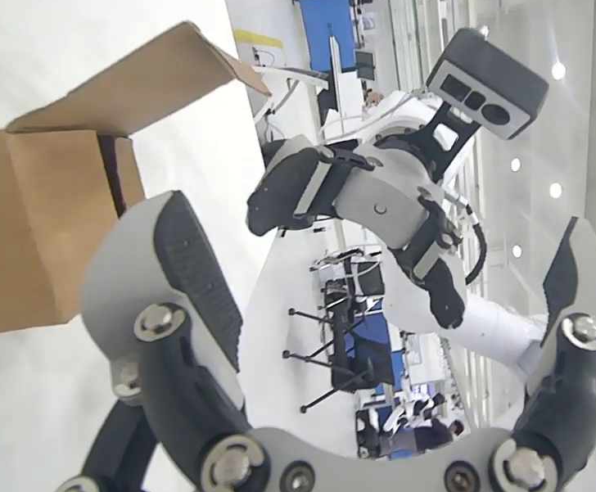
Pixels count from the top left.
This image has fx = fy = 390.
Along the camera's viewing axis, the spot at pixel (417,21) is five hundred thirty-eight centimetres out.
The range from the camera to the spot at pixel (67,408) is twenty-eight centimetres.
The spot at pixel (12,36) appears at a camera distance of twenty-six centimetres.
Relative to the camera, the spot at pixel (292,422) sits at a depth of three hundred seven centimetres.
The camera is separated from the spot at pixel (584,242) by ten centimetres.
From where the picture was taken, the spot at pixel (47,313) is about eighteen centimetres away.
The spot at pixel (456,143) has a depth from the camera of twenty-eight centimetres.
